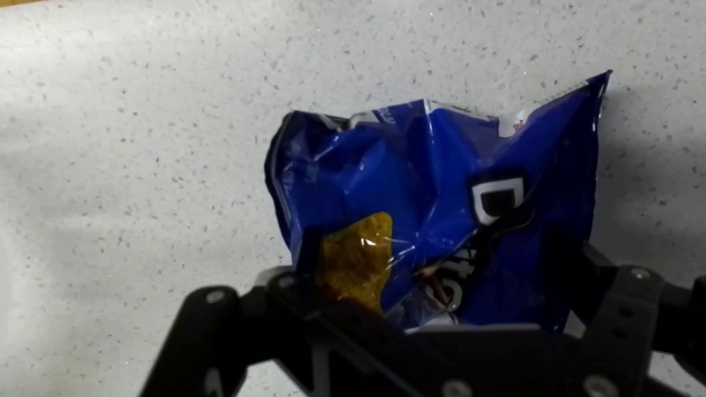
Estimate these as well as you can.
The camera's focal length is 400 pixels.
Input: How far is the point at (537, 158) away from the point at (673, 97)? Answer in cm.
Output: Roughly 9 cm.
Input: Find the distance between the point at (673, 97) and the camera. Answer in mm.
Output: Estimated at 183 mm.
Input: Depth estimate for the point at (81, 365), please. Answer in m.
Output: 0.25 m.
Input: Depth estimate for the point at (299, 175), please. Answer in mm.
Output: Close to 158 mm.
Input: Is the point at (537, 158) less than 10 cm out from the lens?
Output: no
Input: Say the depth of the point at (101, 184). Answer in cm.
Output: Looks like 22 cm.
